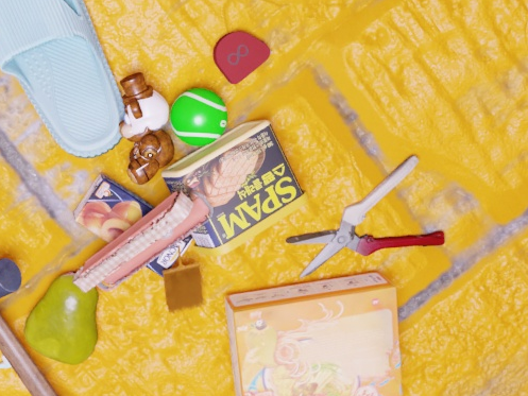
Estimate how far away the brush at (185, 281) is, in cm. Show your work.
Edge pixels: (178, 257), (177, 311)
Actual size across the view ≈ 6.2 cm
Size in the image = √((178 − 177)² + (311 − 257)²) = 54 px
Focal length ≈ 970 px
Distance = focal length × actual size / size in the image = 970 × 6.2 / 54 = 111.4 cm
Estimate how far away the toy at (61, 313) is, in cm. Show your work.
Edge pixels: (66, 272), (66, 364)
Actual size across the view ≈ 10.8 cm
Size in the image = 364 − 272 = 92 px
Distance = focal length × actual size / size in the image = 970 × 10.8 / 92 = 113.9 cm
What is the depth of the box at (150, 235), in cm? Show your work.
Edge pixels: (81, 291), (202, 197)
Actual size across the view ≈ 16.9 cm
Size in the image = √((202 − 81)² + (291 − 197)²) = 153 px
Distance = focal length × actual size / size in the image = 970 × 16.9 / 153 = 107.1 cm
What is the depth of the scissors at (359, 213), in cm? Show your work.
Edge pixels: (304, 276), (438, 230)
Actual size across the view ≈ 17.2 cm
Size in the image = √((438 − 304)² + (276 − 230)²) = 142 px
Distance = focal length × actual size / size in the image = 970 × 17.2 / 142 = 117.5 cm
